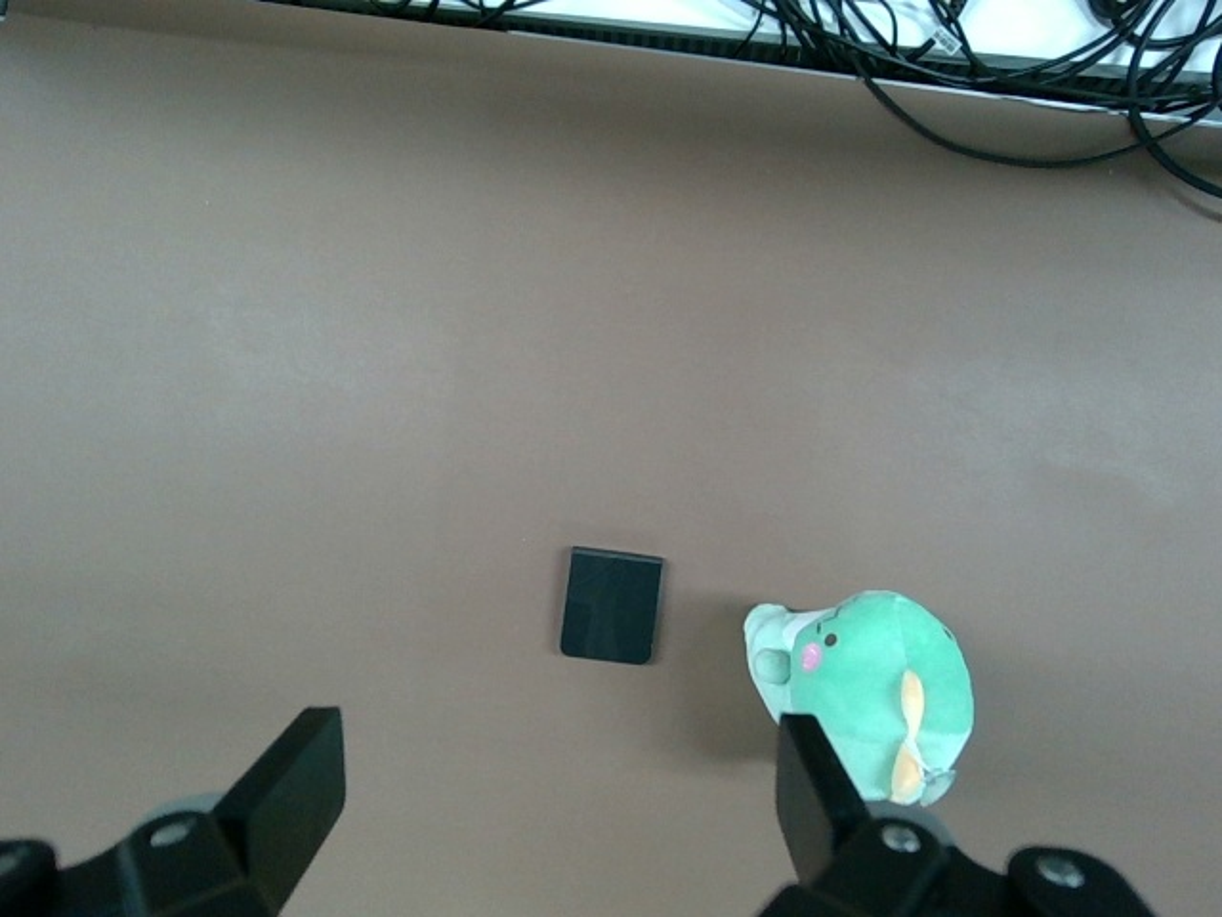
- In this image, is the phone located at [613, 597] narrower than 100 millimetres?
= Yes
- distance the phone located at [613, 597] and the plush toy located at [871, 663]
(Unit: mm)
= 220
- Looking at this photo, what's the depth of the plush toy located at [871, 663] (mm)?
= 413
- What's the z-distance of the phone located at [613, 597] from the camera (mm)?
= 578
